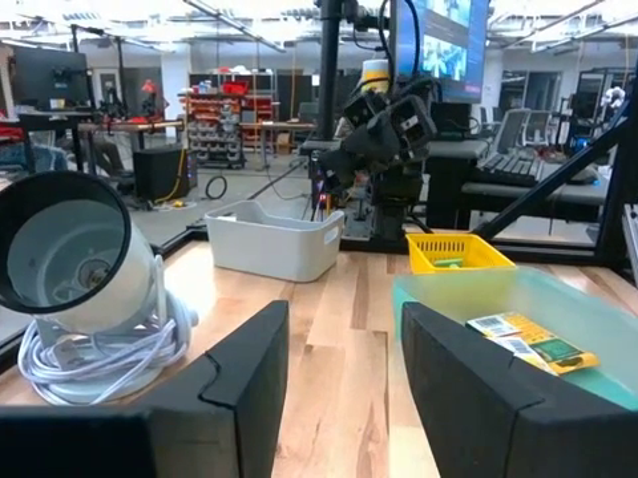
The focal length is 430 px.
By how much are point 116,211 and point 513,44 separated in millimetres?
3894

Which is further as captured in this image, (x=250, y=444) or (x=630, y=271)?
(x=630, y=271)

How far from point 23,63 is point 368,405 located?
13.635 ft

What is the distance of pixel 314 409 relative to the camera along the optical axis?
35.6 centimetres

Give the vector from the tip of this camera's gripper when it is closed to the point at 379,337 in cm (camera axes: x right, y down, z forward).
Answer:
(5.7, 8.5, 34.8)

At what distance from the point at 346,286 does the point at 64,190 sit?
1.119 feet

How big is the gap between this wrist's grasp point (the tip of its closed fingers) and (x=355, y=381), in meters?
0.301

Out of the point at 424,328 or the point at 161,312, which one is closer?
the point at 424,328

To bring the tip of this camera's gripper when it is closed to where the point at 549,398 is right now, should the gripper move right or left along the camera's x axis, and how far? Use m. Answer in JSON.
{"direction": "right", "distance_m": 0.025}

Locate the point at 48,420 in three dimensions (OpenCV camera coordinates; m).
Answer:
(-0.022, 0.015, 0.034)

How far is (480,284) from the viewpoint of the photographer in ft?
1.566

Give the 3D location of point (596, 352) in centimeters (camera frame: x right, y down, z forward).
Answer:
(26.4, 10.9, 41.4)

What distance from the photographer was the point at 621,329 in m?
0.398

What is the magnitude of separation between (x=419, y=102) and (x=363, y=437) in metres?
0.414

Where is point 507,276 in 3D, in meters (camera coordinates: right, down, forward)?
(0.211, 0.043, 0.487)

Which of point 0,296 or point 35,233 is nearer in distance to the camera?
point 0,296

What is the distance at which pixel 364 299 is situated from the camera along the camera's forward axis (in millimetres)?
534

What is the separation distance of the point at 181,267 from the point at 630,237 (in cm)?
66.8

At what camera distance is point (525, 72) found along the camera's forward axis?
3.546 meters

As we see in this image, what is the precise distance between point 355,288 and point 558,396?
497 mm

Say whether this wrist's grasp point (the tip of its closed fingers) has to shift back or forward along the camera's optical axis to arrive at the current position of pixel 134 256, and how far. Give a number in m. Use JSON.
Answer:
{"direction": "forward", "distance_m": 0.220}

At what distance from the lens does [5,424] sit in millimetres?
34

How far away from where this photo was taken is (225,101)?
391.6 cm

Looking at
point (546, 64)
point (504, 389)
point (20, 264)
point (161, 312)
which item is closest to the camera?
point (504, 389)

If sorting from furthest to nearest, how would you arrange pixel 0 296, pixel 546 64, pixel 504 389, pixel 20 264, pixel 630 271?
pixel 546 64
pixel 630 271
pixel 20 264
pixel 0 296
pixel 504 389

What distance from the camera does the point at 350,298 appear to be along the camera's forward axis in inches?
21.09

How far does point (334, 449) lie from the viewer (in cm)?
31.6
